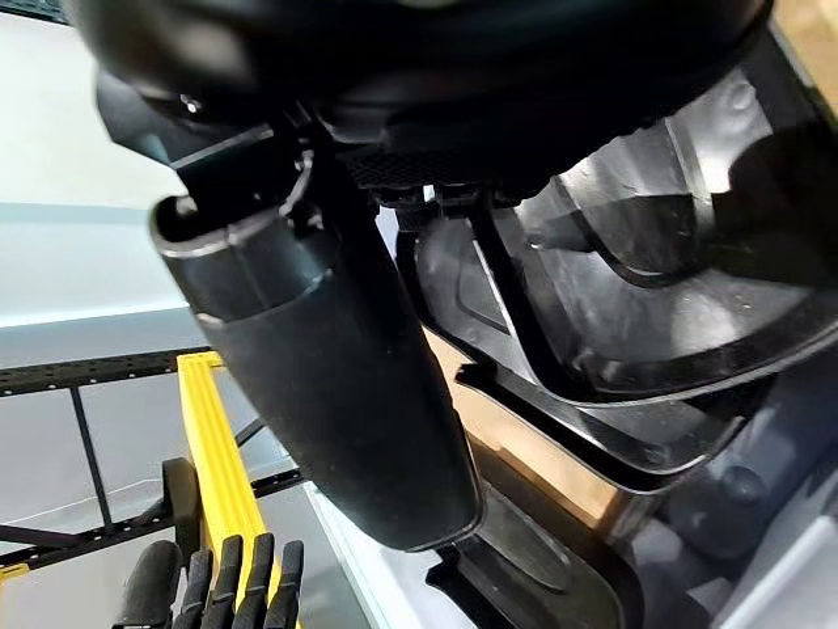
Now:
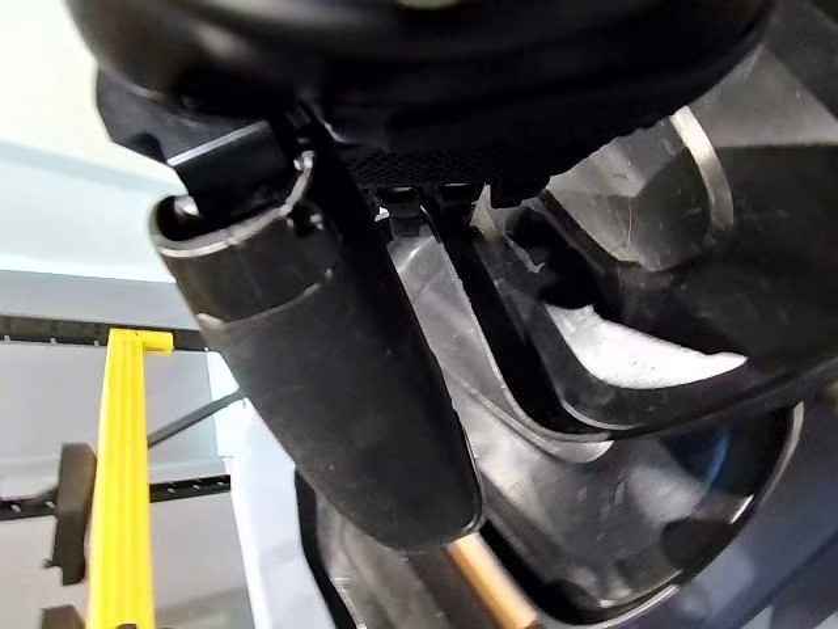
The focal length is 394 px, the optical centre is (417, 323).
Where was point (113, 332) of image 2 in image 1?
[180, 358]
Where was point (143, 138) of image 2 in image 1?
on the gripper
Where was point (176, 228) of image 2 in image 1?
on the gripper
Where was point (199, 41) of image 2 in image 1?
on the gripper
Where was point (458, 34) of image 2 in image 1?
on the gripper
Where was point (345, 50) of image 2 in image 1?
on the gripper
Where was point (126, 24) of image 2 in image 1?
on the gripper
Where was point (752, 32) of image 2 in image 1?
on the gripper
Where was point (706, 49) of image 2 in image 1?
on the gripper
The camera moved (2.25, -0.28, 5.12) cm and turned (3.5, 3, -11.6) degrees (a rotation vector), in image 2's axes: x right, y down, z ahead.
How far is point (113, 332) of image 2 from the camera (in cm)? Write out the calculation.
Same point in image 1: (180, 358)
Lens distortion: small
With the camera's turn undone = (180, 358) rotated by (-3.5, -3, 11.6) degrees = (145, 331)
Disparity in x = 145 − 113 = 32 px
Pixels from centre = 145 − 417 = -272 px
Depth = (focal length × move right − pixels from centre × move ahead) / disparity = (394 × 2.25 − (-272) × 5.12) / 32 = (886.5 − (-1392.64)) / 32 = 2279.14 / 32 = 71.2 cm
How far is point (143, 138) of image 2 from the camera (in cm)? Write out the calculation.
Same point in image 1: it moves with the camera, so can't triangulate
Depth by eye ≈ 5.5 cm
